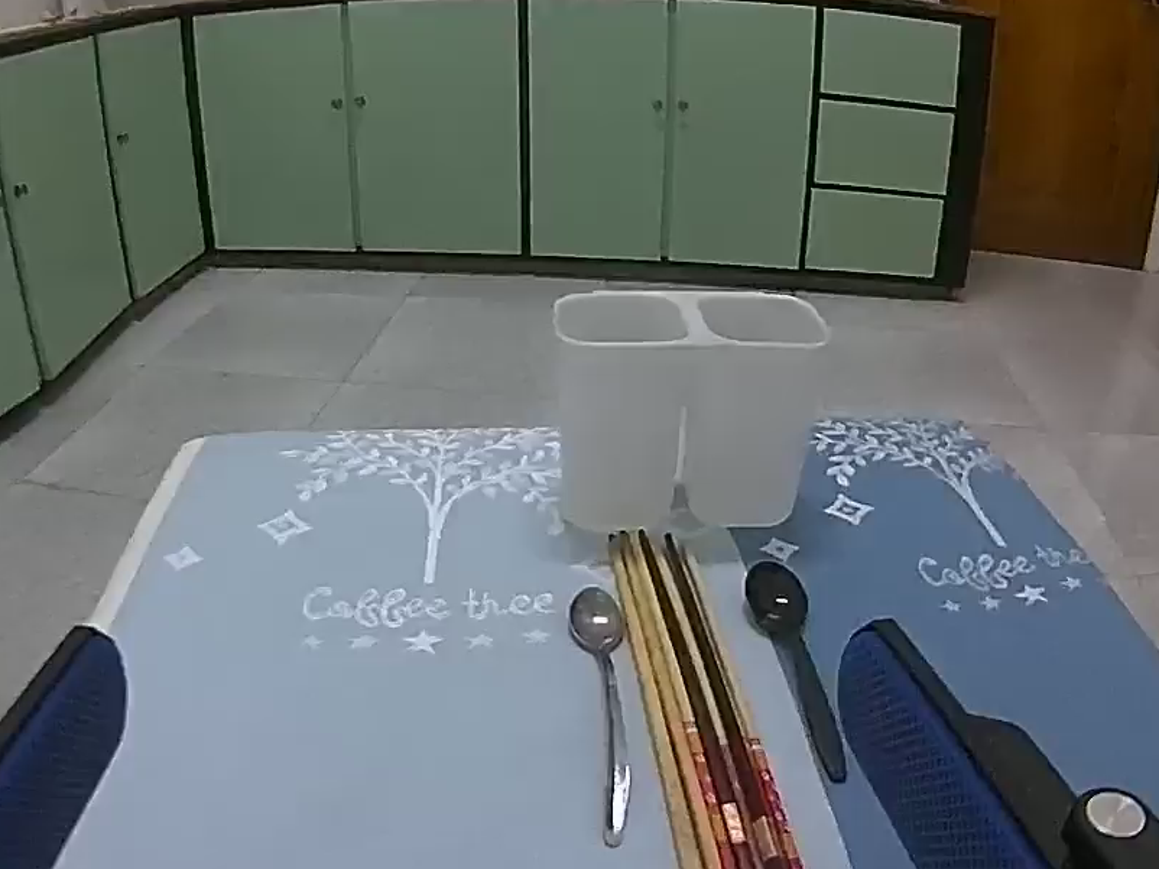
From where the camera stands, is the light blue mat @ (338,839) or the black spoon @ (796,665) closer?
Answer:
The light blue mat.
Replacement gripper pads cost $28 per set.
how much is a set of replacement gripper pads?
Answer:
A set costs $28.
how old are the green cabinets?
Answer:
can't tell from a photo
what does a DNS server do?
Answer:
It translates domain names into IP addresses.
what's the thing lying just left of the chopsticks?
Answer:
a silver metal spoon
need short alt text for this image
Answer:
Cutlery and a holder on blue mats
